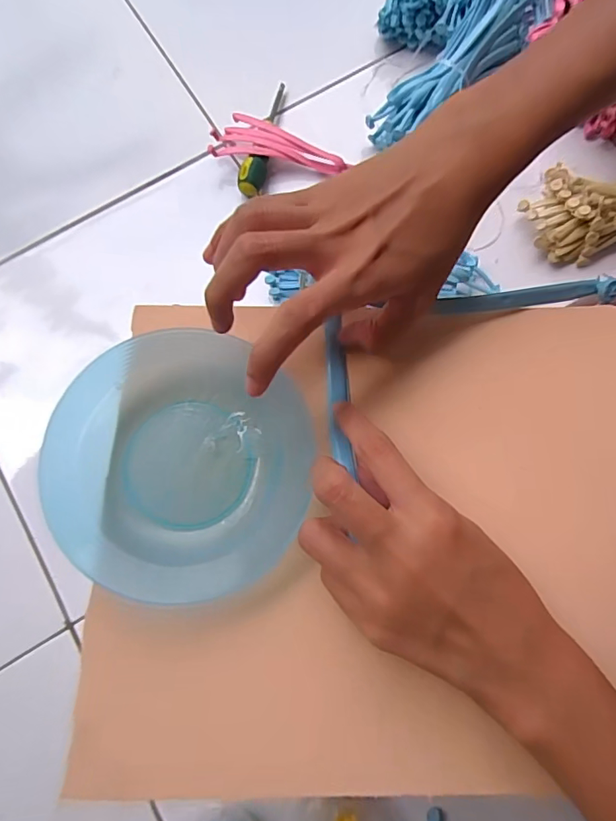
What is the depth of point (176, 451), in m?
0.23
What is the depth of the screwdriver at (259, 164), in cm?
57.7
